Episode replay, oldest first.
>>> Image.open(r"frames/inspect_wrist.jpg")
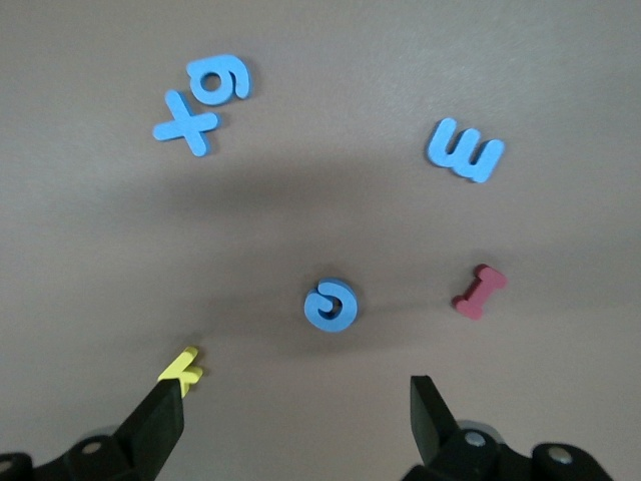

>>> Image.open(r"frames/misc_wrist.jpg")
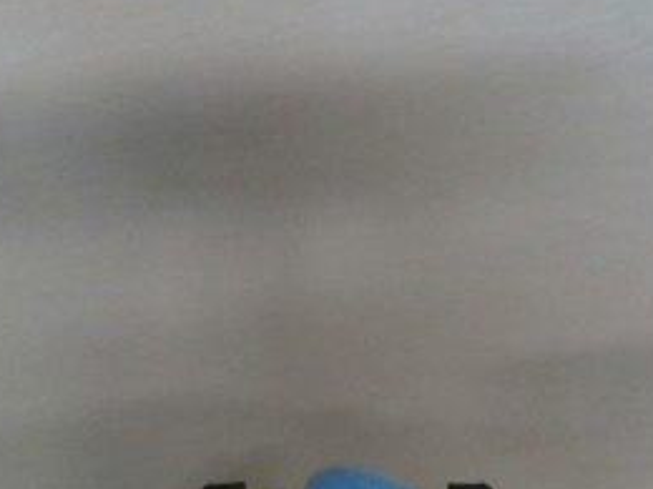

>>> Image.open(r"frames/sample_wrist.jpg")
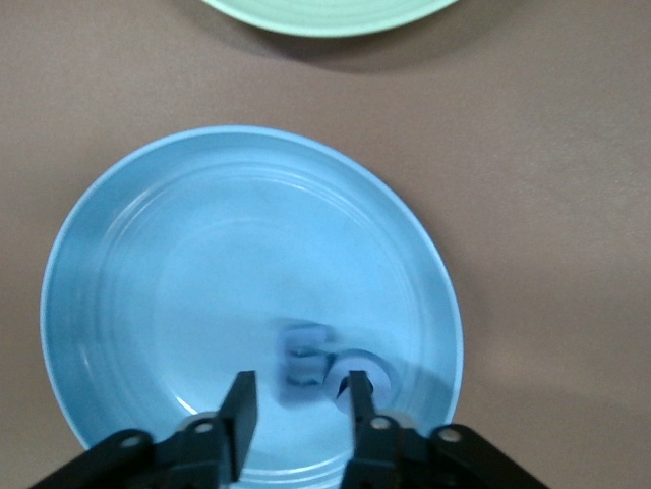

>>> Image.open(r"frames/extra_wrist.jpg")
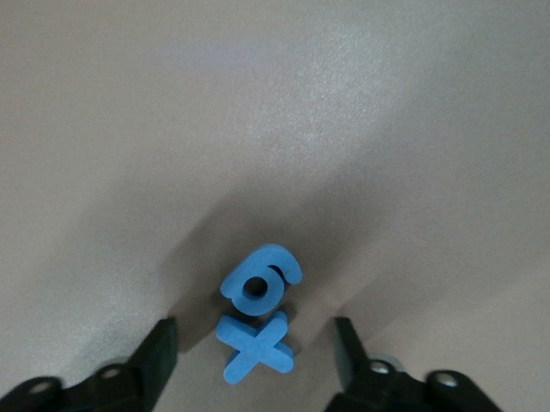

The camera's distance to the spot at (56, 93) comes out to 143mm.
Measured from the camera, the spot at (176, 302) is 154mm away.
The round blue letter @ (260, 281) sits 152mm from the camera.
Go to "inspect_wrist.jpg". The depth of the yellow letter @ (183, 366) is 256mm.
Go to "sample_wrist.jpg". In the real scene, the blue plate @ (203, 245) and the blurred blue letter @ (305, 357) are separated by 78mm, point to point.
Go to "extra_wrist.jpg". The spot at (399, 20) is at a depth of 139mm.
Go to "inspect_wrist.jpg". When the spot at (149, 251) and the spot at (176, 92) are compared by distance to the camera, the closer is the spot at (176, 92).
